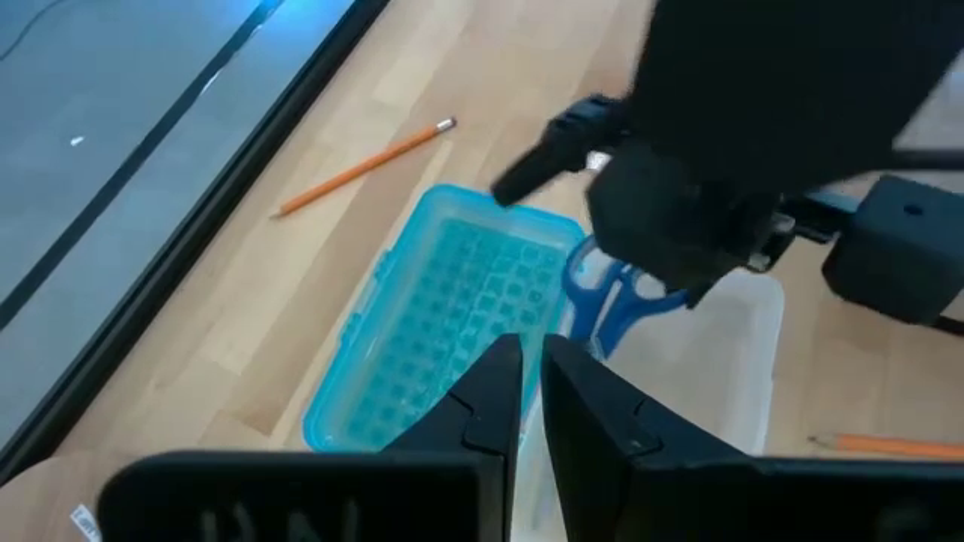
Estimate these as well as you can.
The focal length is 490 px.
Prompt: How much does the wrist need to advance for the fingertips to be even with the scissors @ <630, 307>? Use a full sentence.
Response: Moving straight along its axis, the tool tip reaches the level of the scissors @ <630, 307> after 156 millimetres.

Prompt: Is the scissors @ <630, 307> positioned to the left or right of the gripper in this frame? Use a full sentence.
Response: From the hand's current position, the scissors @ <630, 307> is to the right.

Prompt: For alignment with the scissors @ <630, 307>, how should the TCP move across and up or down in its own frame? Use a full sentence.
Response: The sideways and vertical offset from the gripper's axis to the scissors @ <630, 307> is 71 millimetres right and 55 millimetres down.

